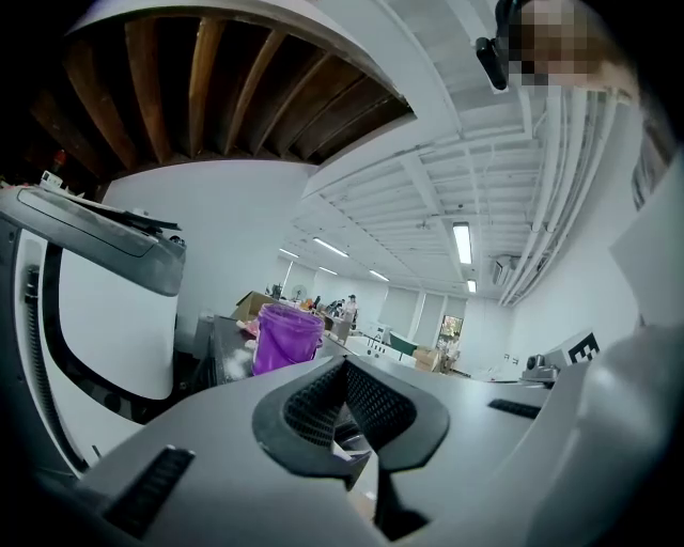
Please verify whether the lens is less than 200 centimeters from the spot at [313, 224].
nope
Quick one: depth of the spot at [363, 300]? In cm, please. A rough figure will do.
The depth is 567 centimeters.
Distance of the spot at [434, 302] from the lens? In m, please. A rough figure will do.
It's roughly 5.08 meters from the lens.
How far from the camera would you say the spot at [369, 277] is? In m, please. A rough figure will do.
Estimated at 5.70 meters.
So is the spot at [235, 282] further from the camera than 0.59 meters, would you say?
yep
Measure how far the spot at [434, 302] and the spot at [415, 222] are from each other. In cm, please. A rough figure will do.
372 centimeters
